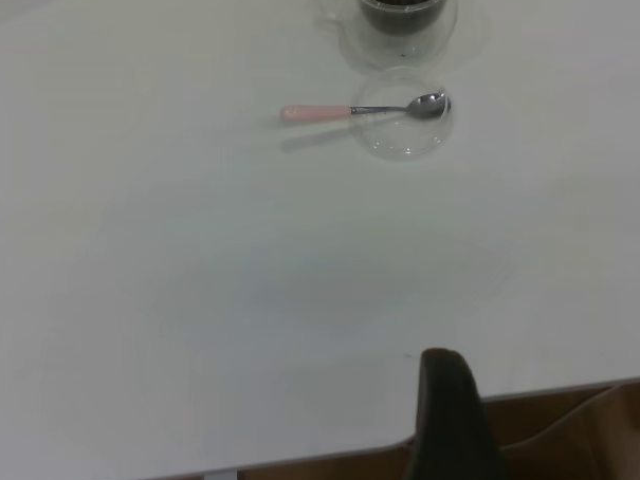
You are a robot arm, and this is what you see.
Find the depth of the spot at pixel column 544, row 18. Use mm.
595
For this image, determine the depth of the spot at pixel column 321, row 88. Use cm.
57.9
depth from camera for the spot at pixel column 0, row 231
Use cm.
53.4
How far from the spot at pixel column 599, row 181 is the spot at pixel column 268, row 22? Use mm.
330
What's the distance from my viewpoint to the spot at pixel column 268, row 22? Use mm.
619
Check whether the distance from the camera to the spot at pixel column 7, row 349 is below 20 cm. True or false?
False.
